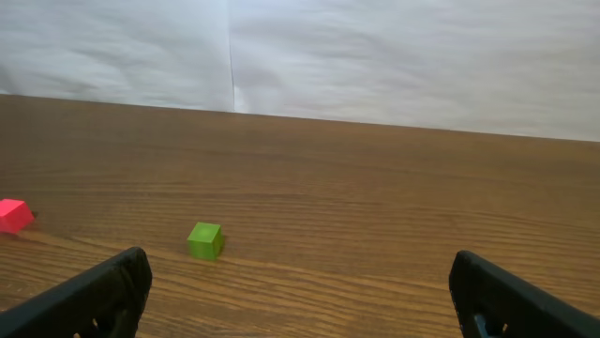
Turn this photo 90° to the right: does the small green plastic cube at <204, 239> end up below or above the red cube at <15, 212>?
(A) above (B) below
B
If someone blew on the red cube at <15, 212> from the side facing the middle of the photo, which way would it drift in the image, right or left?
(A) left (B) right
A
